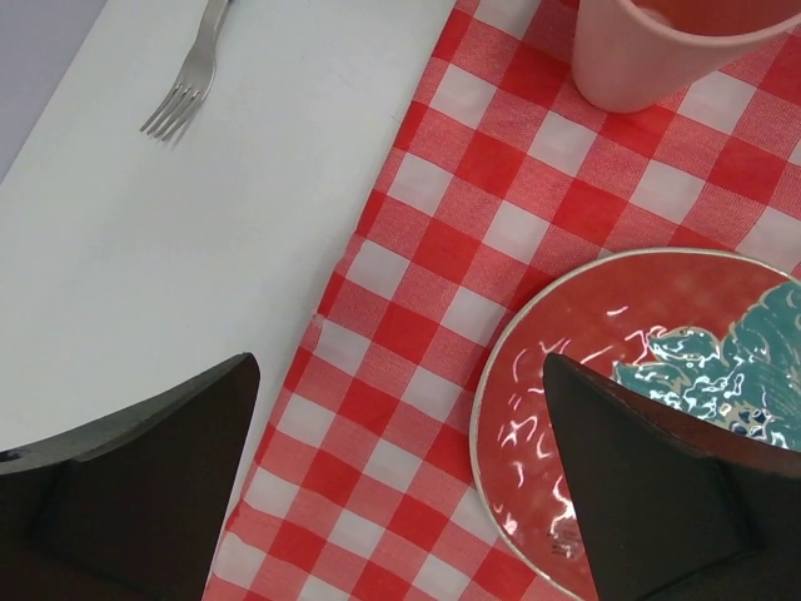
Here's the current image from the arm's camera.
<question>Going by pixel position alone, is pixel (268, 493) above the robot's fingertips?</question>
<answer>No.</answer>
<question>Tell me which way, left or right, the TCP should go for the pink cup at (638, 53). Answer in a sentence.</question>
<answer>Relative to the gripper, the pink cup at (638, 53) is on the right.</answer>
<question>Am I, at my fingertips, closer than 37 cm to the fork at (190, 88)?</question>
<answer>yes</answer>
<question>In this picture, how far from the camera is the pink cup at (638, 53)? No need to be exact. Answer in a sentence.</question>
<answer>The pink cup at (638, 53) lies at roughly 19 cm from the camera.</answer>
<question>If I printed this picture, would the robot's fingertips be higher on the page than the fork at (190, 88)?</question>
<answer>No.</answer>
